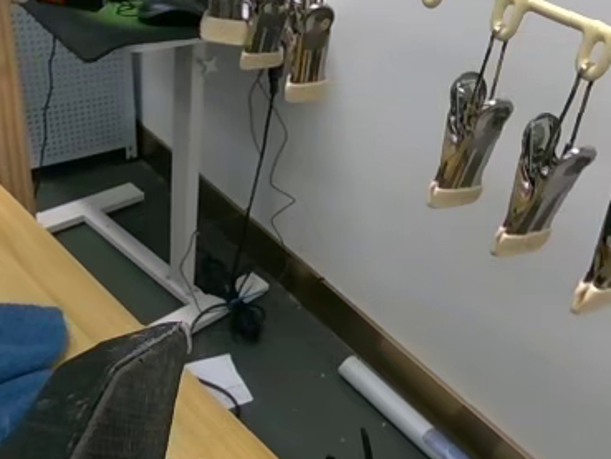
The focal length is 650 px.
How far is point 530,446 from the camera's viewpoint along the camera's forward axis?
1.066 metres

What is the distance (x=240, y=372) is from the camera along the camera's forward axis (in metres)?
1.212

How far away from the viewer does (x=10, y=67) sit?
56.6 cm

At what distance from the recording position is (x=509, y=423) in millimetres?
1090

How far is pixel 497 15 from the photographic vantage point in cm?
23.1

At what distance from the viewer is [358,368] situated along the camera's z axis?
47.74 inches

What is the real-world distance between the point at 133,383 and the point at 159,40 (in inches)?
37.29

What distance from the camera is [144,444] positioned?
0.085m

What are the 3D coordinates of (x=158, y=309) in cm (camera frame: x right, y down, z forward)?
(-29.7, 16.2, 133.1)

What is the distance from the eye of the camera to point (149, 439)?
0.088m

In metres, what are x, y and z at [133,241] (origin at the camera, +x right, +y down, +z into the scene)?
(-0.380, 0.027, 1.471)

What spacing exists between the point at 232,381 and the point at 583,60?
106.0 centimetres

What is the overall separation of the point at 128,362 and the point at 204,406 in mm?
312

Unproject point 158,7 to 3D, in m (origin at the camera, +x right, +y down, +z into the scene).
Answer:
(-0.218, -0.332, 1.001)

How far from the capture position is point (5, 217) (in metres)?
0.507
